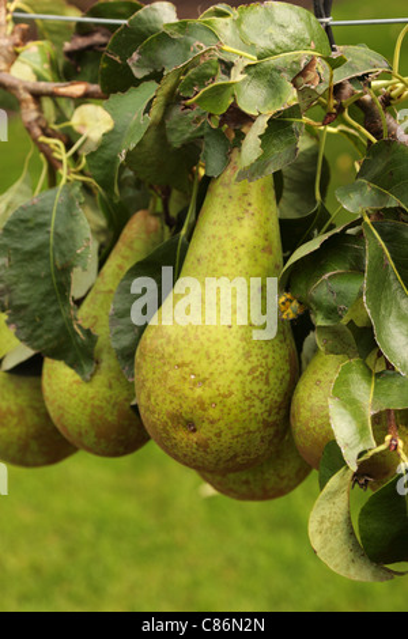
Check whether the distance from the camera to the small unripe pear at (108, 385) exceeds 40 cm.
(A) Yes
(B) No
A
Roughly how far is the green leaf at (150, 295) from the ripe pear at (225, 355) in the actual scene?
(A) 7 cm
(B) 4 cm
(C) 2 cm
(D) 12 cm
A
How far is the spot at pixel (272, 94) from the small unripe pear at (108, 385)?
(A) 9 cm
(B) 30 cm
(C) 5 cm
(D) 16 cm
D
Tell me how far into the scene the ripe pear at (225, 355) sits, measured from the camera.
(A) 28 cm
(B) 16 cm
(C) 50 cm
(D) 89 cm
C
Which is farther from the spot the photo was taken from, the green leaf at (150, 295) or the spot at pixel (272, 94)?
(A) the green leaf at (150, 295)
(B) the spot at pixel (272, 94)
A
